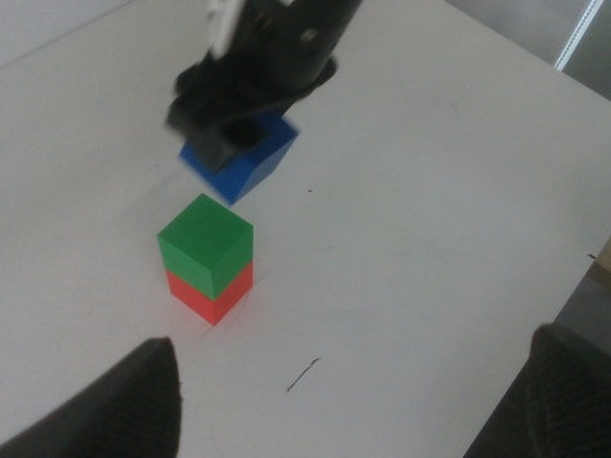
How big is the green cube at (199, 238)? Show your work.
Physical size: about 6.7 cm
Edges: (176, 218), (238, 273)
Size in pixels = sqrt((238 - 176)^2 + (273 - 218)^2) = 83 px
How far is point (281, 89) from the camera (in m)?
0.302
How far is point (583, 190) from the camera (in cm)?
62.3
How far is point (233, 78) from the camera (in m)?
0.307
